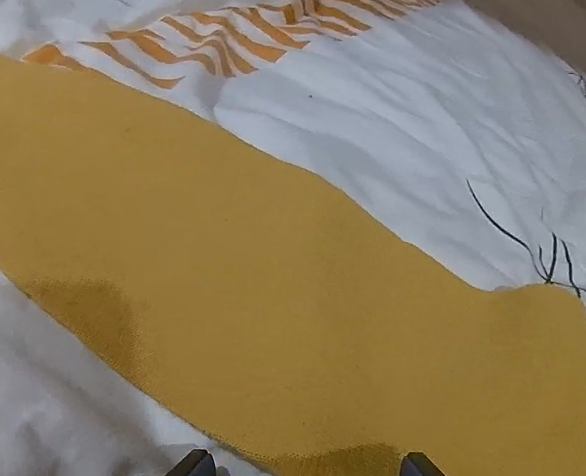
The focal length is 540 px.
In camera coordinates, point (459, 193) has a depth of 29 cm.
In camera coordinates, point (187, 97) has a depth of 25 cm.
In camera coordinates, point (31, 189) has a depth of 18 cm.
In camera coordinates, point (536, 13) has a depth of 74 cm.
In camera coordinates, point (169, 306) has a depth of 16 cm.
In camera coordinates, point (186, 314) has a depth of 16 cm.
